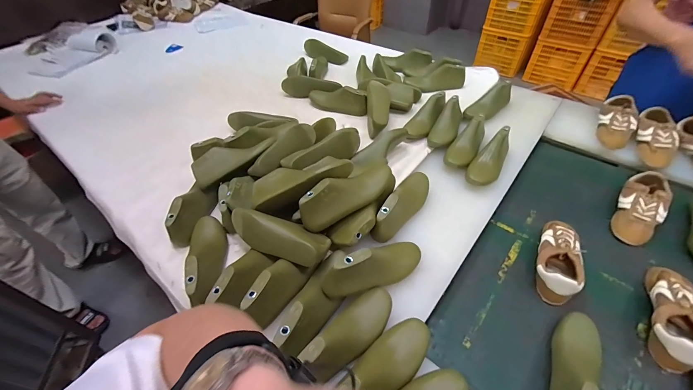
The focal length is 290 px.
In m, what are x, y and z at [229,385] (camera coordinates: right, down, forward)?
(-0.056, 0.092, 0.142)

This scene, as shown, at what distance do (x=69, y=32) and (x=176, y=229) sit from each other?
69.89 inches

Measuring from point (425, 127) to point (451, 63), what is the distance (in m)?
0.40

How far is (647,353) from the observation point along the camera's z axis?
0.56 metres

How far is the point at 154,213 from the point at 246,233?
31.0cm

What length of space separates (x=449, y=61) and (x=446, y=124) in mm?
415

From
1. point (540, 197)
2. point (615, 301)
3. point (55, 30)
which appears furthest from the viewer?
point (55, 30)

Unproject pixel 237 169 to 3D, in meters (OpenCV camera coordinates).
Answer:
(-0.287, -0.068, 0.778)

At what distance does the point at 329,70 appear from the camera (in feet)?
4.37

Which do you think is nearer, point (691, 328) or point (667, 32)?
point (691, 328)

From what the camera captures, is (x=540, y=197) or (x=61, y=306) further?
(x=61, y=306)

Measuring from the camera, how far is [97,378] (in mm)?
208

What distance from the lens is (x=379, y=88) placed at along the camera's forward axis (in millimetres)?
1005

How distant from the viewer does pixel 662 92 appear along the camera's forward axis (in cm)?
107.0

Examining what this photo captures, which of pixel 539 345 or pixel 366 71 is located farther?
pixel 366 71

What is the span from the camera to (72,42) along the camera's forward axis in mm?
1663

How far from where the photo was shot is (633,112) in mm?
920

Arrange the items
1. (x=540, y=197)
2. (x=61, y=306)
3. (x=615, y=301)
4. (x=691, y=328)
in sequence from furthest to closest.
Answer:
(x=61, y=306) > (x=540, y=197) > (x=615, y=301) > (x=691, y=328)

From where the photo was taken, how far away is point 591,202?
0.81m

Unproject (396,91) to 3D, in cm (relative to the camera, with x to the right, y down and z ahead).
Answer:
(17.4, -35.8, 102.0)

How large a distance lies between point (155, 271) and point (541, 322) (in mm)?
836

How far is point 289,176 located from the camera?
2.281ft

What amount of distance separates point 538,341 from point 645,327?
221mm
